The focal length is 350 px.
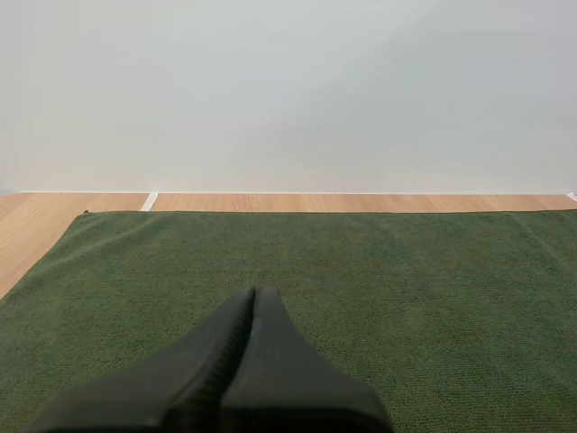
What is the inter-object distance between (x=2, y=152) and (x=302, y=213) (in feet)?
1.279

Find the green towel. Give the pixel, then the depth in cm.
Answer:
(379, 271), 35.4 cm

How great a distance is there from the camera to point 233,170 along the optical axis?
47.6 centimetres

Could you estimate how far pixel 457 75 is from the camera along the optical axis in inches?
16.85

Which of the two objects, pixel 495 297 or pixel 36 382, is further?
pixel 495 297

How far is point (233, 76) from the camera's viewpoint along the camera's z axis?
1.352ft

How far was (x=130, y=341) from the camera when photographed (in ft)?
0.880

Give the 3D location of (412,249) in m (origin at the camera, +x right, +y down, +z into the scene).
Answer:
(0.130, 0.039, 0.387)

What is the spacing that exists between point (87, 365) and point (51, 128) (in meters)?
0.320

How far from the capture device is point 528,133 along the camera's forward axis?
473 mm

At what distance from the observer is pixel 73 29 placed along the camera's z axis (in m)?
0.376

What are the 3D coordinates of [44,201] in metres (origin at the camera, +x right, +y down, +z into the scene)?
(-0.325, -0.016, 0.451)

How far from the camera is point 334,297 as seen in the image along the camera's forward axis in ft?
1.045

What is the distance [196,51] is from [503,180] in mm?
453

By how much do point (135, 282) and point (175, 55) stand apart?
25.5cm

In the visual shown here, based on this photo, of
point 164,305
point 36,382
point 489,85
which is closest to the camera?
point 36,382

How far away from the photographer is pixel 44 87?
40.5cm

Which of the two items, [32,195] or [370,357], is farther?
[32,195]
